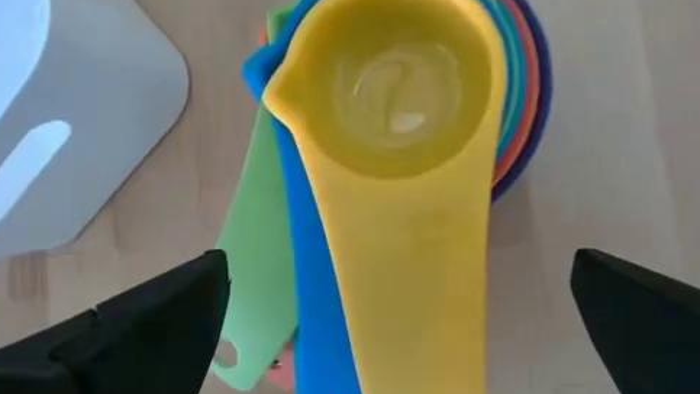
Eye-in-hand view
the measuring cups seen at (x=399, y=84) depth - 12.9 cm
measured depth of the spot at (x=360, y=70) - 13.0 cm
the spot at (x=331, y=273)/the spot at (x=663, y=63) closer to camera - the spot at (x=331, y=273)
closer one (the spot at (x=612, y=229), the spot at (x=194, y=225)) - the spot at (x=612, y=229)
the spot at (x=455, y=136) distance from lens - 12.1 cm
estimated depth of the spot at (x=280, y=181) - 13.2 cm
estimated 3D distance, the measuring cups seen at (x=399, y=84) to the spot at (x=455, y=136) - 2.2 cm
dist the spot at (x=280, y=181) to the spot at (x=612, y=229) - 11.9 cm
